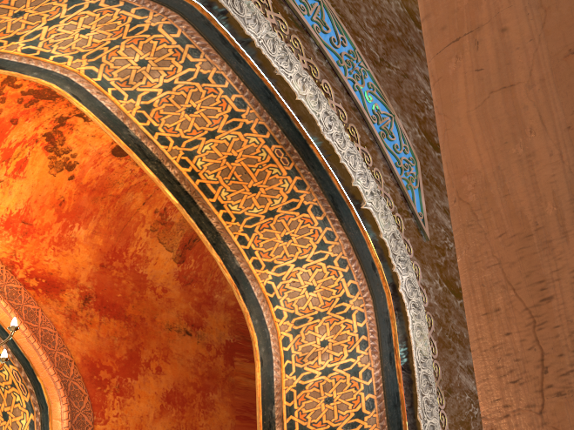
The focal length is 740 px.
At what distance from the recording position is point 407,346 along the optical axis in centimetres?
472

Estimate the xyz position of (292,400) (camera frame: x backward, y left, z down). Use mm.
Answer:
(-5025, -66, 1241)

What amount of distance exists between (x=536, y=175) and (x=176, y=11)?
3552mm

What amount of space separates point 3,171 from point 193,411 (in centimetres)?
287

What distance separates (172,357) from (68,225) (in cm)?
166

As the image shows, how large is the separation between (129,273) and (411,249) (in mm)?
3273

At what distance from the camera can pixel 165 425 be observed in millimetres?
7304

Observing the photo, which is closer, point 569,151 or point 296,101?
point 569,151

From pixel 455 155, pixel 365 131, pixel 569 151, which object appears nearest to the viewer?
pixel 569 151

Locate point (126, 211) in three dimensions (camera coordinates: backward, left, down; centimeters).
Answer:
(-732, 143, -3)

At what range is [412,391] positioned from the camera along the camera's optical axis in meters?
4.59

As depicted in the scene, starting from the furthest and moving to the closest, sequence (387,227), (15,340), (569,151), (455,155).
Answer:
(15,340) > (387,227) > (455,155) > (569,151)

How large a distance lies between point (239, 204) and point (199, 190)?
0.27 metres

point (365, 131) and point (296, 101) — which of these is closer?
point (296, 101)

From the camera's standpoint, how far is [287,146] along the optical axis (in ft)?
15.4

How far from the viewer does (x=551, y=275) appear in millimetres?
828

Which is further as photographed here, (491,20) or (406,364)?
(406,364)

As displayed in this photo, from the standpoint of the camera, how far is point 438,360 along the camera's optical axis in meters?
5.03

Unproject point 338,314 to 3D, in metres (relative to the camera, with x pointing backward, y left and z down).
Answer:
(-4.99, -0.36, 0.67)

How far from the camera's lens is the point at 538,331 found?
816mm

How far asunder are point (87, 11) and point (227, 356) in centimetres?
496

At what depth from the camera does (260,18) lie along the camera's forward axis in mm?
4366

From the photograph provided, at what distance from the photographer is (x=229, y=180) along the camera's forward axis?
16.3 ft
